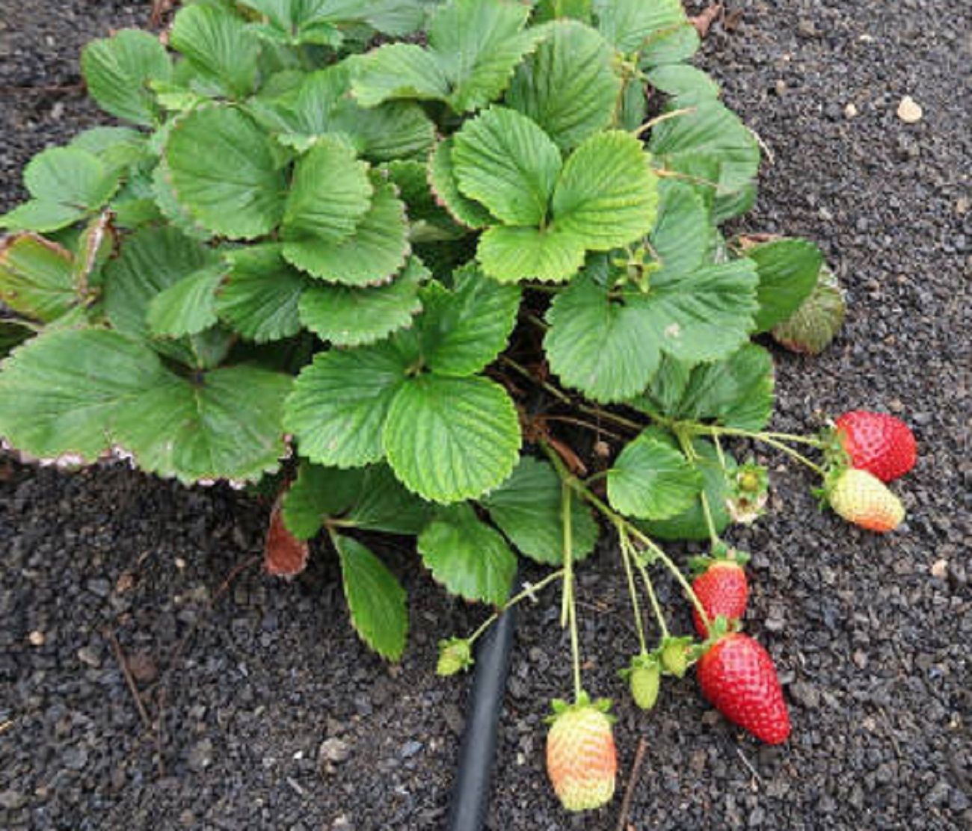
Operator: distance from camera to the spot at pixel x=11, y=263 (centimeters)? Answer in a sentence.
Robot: It's 72.7 centimetres away.
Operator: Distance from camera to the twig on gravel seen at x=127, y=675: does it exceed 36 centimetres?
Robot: Yes.
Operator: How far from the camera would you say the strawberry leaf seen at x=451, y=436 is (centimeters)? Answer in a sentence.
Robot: The strawberry leaf seen at x=451, y=436 sits about 68.2 centimetres away.
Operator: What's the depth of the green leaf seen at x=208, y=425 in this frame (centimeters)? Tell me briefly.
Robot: About 69.0 centimetres from the camera.
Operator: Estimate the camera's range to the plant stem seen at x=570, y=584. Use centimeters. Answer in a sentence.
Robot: The camera is 74.6 centimetres from the plant stem seen at x=570, y=584.
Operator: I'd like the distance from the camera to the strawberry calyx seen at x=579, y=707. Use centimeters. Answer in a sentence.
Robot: I'd estimate 69.6 centimetres.
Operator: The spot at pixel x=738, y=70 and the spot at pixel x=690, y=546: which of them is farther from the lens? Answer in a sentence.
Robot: That's the spot at pixel x=738, y=70.
